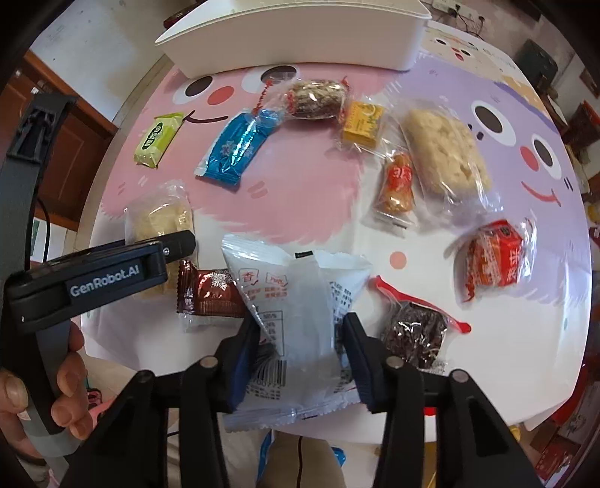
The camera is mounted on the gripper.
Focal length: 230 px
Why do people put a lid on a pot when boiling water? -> To trap heat so it boils faster
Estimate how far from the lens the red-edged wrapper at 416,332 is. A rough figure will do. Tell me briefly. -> Somewhere near 5 inches.
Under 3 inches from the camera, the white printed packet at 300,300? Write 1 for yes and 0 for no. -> 0
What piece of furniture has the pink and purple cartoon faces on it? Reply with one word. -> Table
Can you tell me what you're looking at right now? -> A gripper is holding a white printed packet over a table with a cartoon-face cover, where various small wrapped snacks are spread out near a white bin.
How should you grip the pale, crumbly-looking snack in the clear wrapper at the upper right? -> Gently, without squeezing hard
